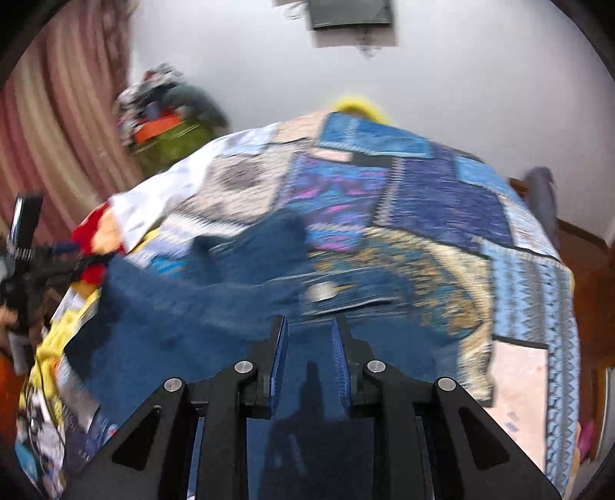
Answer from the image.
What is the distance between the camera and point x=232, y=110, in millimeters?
approx. 1302 millimeters
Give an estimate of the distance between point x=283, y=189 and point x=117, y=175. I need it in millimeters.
approx. 1620 millimeters
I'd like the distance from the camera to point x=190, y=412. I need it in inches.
approx. 2.2 inches
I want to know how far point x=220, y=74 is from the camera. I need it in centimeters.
approx. 109.7 centimeters
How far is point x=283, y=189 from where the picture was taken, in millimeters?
approx. 445 millimeters
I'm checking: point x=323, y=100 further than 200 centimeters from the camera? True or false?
false
